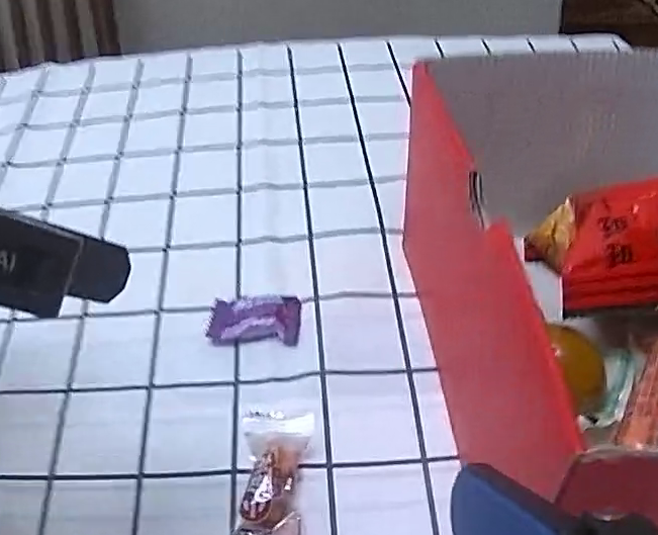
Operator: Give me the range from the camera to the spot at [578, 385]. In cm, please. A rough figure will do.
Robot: 28
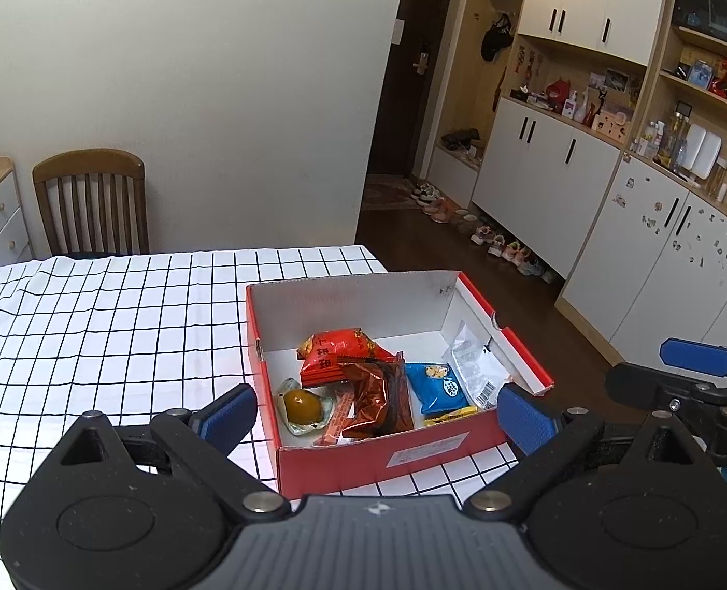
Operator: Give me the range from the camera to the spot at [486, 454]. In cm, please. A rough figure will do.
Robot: 39
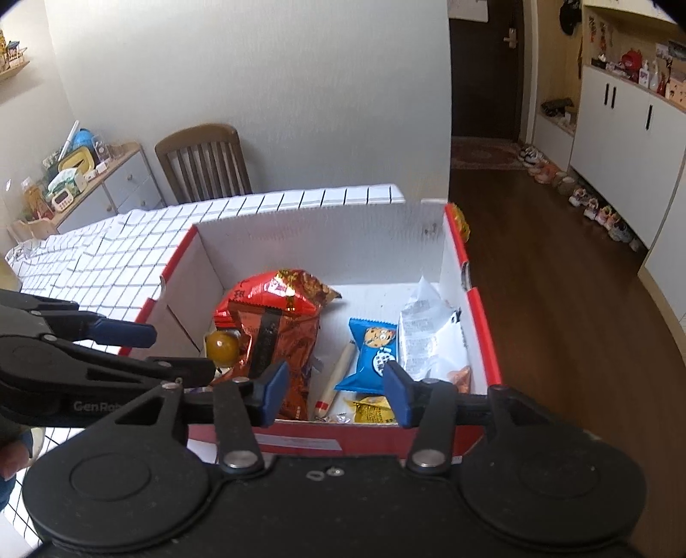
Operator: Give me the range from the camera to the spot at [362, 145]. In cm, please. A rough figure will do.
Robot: 108
